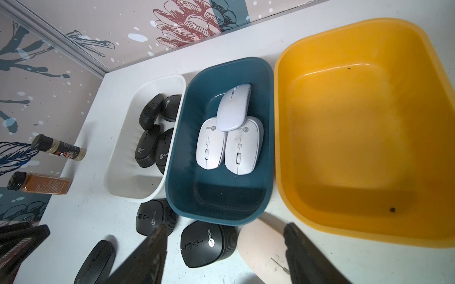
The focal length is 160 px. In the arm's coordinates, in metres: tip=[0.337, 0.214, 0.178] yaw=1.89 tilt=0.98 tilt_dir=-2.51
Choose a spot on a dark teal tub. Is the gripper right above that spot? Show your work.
Dark teal tub: at (216, 217)
Going straight down, the gripper lands at: (272, 226)
Error right in the picture ≈ -0.063 m
Error up in the picture ≈ 0.010 m
Picture right, in the arm's axes = (cos(yaw), sin(yaw)) = (cos(1.89), sin(1.89)) = (-0.314, 0.949)
Picture up, in the arm's axes = (-sin(yaw), cos(yaw)) = (-0.949, -0.314)
Move = error right × picture right + error up × picture up = -0.063 × (-0.314, 0.949) + 0.010 × (-0.949, -0.314) = (0.010, -0.063) m
New position = tip + move = (0.337, 0.214) + (0.010, -0.063) = (0.347, 0.151) m
Length of the move = √(0.010² + (-0.063)²) = 0.064 m
Lined up (within 0.02 m)? 0.064 ≥ 0.02, so no
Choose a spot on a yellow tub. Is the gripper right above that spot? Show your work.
Yellow tub: at (356, 138)
Going straight down, the gripper lands at: (272, 226)
Error right in the picture ≈ 0.127 m
Error up in the picture ≈ 0.105 m
Picture right, in the arm's axes = (cos(yaw), sin(yaw)) = (cos(1.89), sin(1.89)) = (-0.314, 0.949)
Picture up, in the arm's axes = (-sin(yaw), cos(yaw)) = (-0.949, -0.314)
Move = error right × picture right + error up × picture up = 0.127 × (-0.314, 0.949) + 0.105 × (-0.949, -0.314) = (-0.140, 0.088) m
New position = tip + move = (0.337, 0.214) + (-0.140, 0.088) = (0.197, 0.302) m
Length of the move = √((-0.140)² + 0.088²) = 0.165 m
Lined up (within 0.02 m)? 0.165 ≥ 0.02, so no
